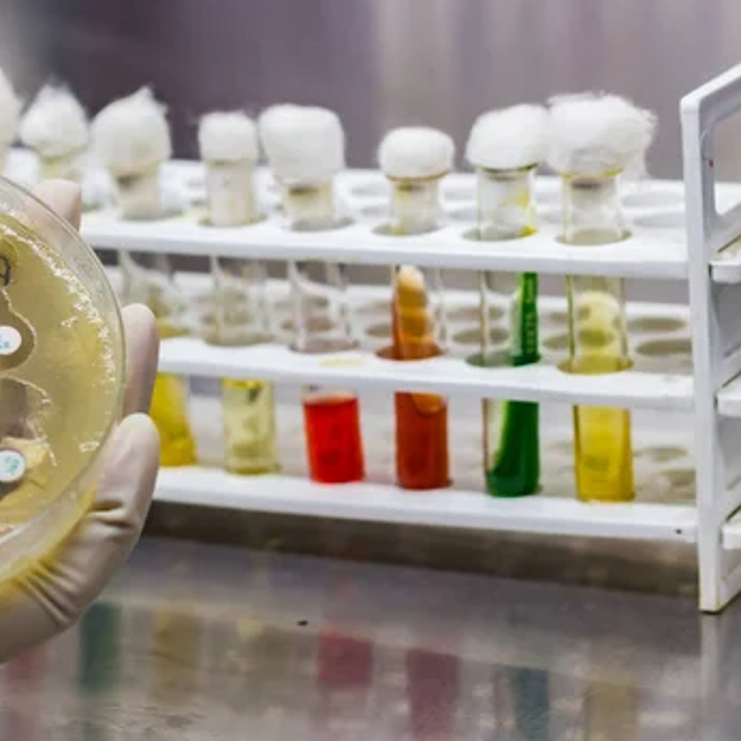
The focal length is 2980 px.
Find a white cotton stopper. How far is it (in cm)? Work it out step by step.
Location: (596, 135)
Endpoints: (552, 137), (652, 129)
Apparent size = sqrt((652 - 552)^2 + (137 - 129)^2) = 100 px
Real size ≈ 3.4 cm
Distance = focal length * real size / apparent size = 2980 * 3.4 / 100 = 101.3 cm
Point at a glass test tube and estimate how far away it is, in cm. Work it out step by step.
Location: (511, 338)
Endpoints: (502, 171), (511, 496)
Apparent size = sqrt((511 - 502)^2 + (496 - 171)^2) = 325 px
Real size ≈ 11.5 cm
Distance = focal length * real size / apparent size = 2980 * 11.5 / 325 = 105.4 cm
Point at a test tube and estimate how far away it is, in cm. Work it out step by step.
Location: (596, 295)
Endpoints: (588, 95), (601, 500)
Apparent size = sqrt((601 - 588)^2 + (500 - 95)^2) = 405 px
Real size ≈ 14.0 cm
Distance = focal length * real size / apparent size = 2980 * 14.0 / 405 = 103.0 cm
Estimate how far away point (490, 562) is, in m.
1.08
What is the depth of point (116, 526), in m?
0.84
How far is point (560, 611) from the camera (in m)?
1.03
